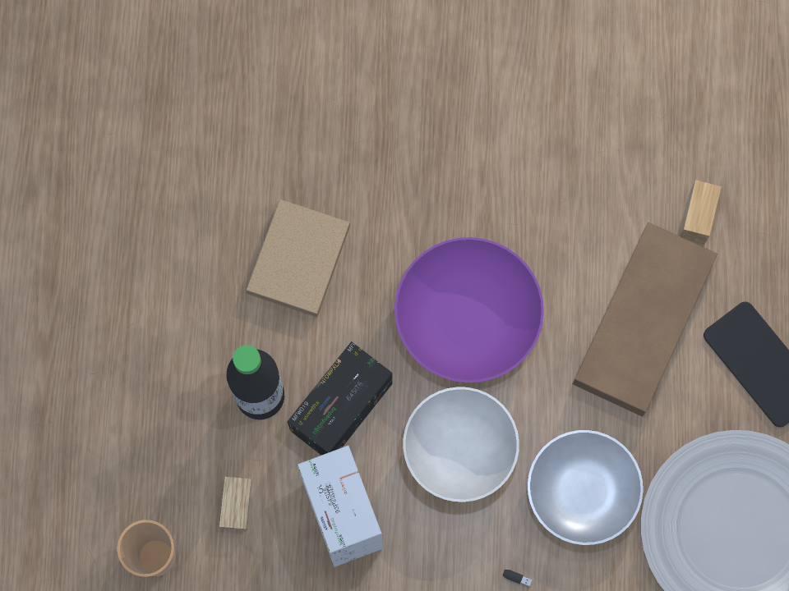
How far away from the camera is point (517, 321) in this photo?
7.831 feet

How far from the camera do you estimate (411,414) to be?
232.1 cm

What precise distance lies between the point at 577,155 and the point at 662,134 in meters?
0.112

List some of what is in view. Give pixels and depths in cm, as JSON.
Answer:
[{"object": "box", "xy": [645, 319], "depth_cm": 236.4}, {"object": "block", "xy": [700, 212], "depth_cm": 238.8}]

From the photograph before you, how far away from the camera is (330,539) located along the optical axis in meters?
2.168

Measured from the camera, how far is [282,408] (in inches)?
93.41

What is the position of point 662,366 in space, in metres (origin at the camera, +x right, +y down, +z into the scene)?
(0.324, 0.086, 2.350)

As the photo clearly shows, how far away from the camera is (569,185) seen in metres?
2.438

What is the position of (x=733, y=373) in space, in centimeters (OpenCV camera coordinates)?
(41.5, 9.5, 237.7)

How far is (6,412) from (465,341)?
56.7 centimetres

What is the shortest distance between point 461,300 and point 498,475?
0.225 metres

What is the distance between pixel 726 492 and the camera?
2346mm

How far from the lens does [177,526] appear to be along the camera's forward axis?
2.339 m

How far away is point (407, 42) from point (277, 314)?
392mm

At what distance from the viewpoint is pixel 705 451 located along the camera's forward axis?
2.347 metres
